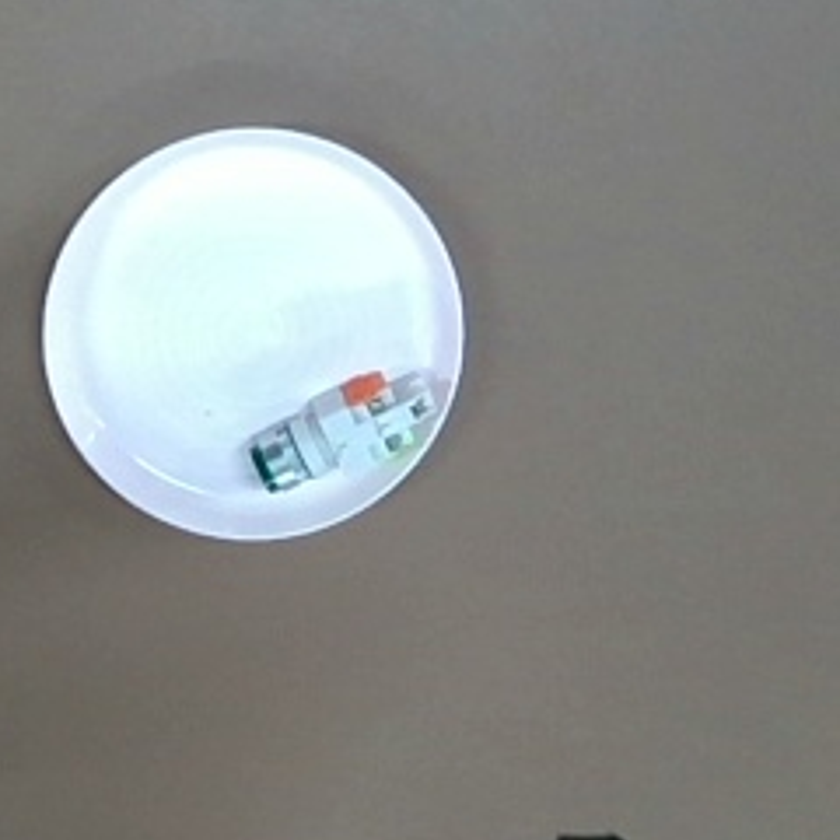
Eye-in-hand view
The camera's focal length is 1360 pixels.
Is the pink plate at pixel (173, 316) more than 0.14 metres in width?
Yes

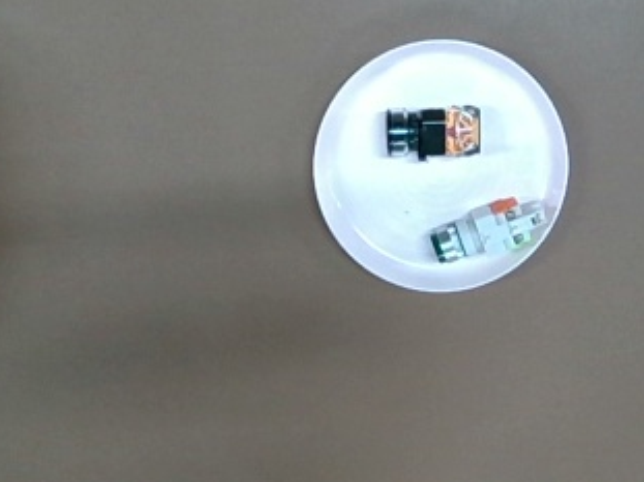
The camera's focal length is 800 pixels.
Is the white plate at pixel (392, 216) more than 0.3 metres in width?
No

